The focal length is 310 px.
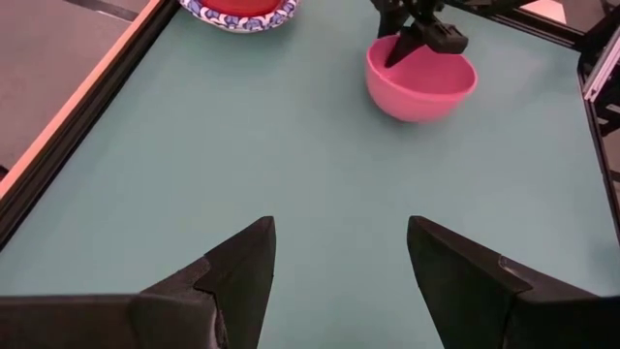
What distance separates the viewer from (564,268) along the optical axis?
0.419 m

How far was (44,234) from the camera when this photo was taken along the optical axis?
0.312 metres

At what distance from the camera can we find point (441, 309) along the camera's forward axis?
8.4cm

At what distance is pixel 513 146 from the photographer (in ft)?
1.641

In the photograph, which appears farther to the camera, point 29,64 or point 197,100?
point 29,64

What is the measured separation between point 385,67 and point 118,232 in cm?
40.0

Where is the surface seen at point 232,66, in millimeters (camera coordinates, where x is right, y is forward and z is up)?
(-119, 466, 164)

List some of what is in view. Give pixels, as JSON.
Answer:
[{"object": "pink bowl", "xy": [420, 86]}]

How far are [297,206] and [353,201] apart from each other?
0.237 ft

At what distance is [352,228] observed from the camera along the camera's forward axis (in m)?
0.384

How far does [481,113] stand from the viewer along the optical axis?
1.704 ft

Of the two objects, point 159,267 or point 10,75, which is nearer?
point 159,267

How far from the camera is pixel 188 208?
354 mm

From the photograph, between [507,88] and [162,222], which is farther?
[507,88]

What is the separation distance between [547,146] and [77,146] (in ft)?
2.233

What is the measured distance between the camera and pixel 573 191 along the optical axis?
1.586 ft

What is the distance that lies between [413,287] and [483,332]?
1.059 feet

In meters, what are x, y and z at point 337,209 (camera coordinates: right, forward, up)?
(0.030, 0.391, -0.041)
